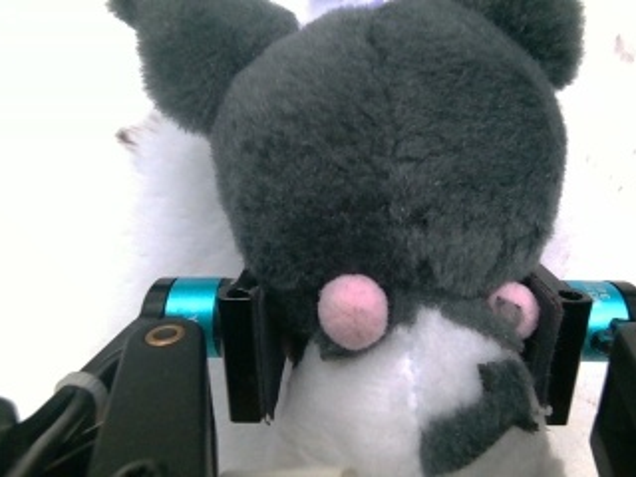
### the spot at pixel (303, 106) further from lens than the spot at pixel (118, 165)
No

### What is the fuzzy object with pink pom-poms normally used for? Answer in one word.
Play

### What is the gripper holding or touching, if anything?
The gripper has a soft stuffed toy between its two black jaws.

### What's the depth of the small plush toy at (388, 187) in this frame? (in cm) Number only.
6.5

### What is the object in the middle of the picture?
It is a dark grey and white plush toy.

